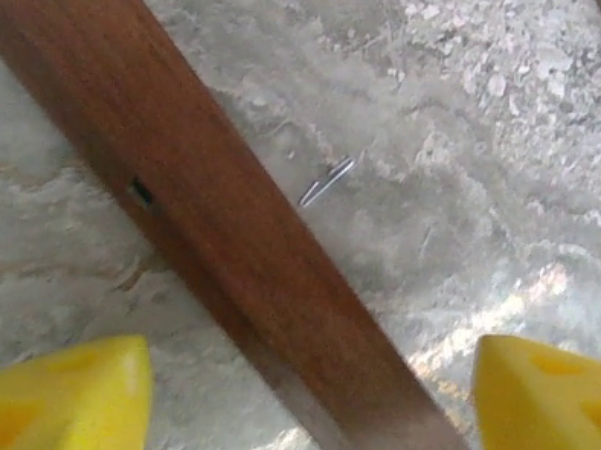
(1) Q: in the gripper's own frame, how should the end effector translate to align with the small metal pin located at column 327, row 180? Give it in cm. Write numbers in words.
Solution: Zero centimetres right / two centimetres up
